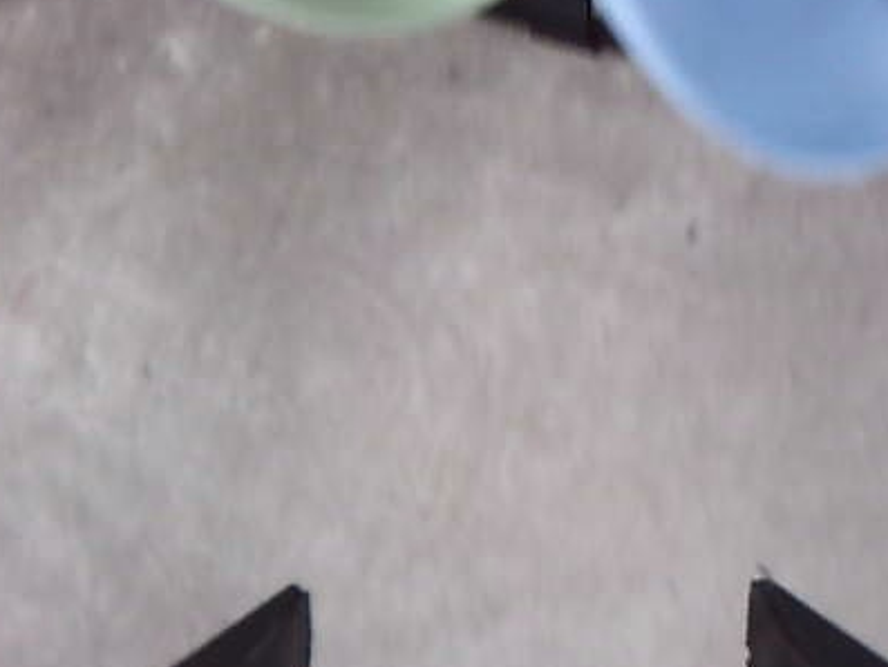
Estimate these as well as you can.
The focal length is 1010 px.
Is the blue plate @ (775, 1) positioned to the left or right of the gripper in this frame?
right
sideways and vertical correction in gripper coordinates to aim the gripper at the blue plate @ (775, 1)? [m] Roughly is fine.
0.06 m right, 0.07 m up
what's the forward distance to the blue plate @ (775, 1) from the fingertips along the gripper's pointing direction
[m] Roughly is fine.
about 0.14 m
